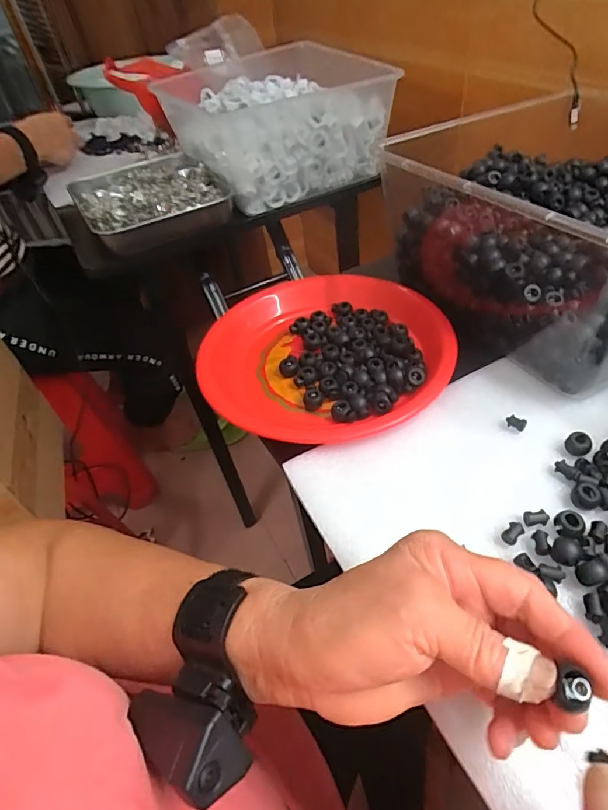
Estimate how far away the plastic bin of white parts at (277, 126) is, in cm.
75.8
